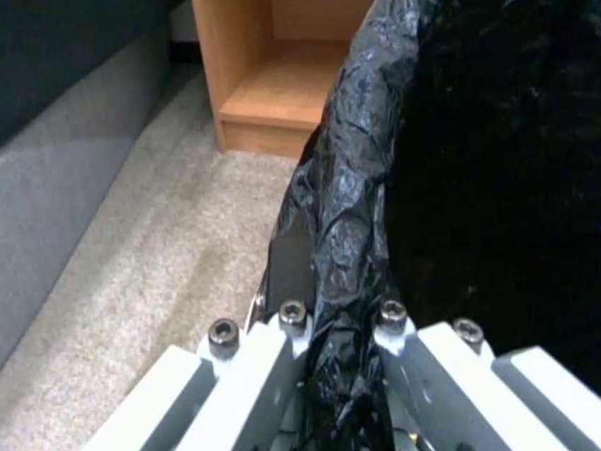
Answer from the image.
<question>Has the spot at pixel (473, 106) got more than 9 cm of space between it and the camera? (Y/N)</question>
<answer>Y</answer>
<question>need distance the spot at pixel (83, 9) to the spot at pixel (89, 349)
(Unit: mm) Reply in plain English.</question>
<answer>The 3D distance between the spot at pixel (83, 9) and the spot at pixel (89, 349) comes to 350 mm.</answer>
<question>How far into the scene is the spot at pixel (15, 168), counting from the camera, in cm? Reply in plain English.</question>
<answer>Measured from the camera, the spot at pixel (15, 168) is 42.9 cm away.</answer>
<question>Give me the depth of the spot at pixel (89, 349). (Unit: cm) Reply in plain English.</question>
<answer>Along the camera's viewing axis, the spot at pixel (89, 349) is 44.0 cm out.</answer>
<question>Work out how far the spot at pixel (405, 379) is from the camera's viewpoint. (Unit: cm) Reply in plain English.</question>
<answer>From the viewpoint of this photo, the spot at pixel (405, 379) is 8.7 cm away.</answer>
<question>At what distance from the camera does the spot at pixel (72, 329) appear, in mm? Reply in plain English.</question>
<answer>The spot at pixel (72, 329) sits 460 mm from the camera.</answer>
